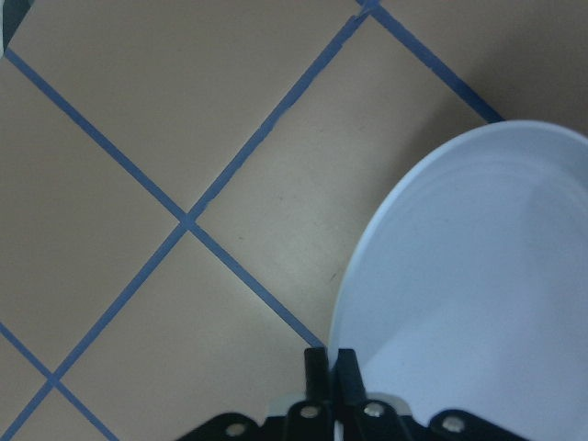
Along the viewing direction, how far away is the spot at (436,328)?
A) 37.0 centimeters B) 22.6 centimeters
B
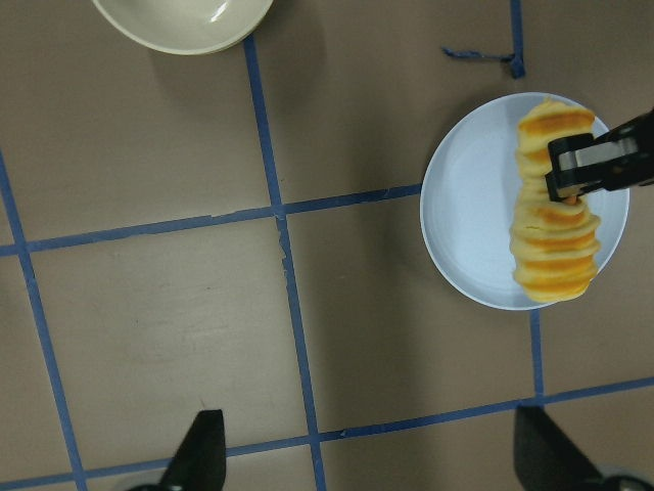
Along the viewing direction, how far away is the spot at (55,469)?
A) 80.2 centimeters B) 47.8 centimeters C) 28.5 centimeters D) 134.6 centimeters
B
